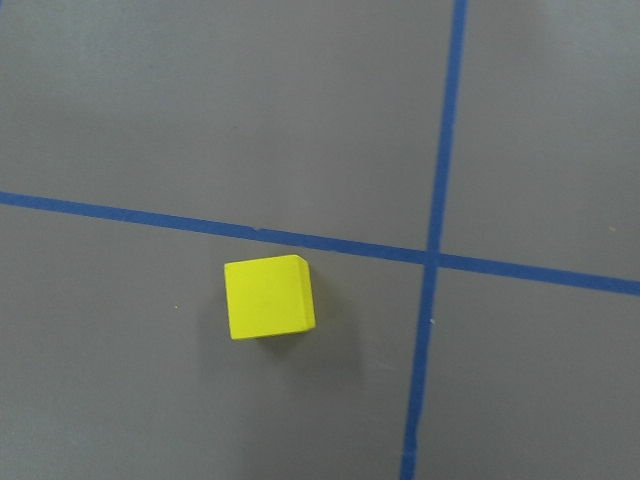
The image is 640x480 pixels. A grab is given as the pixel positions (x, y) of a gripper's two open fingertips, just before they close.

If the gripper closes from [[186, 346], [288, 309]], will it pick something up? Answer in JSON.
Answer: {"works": false, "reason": "finger_hits_object"}

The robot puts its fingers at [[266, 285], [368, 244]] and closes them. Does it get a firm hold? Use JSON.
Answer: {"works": false, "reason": "finger_hits_object"}

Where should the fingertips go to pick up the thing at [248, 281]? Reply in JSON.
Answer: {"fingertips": [[225, 303], [325, 290]]}

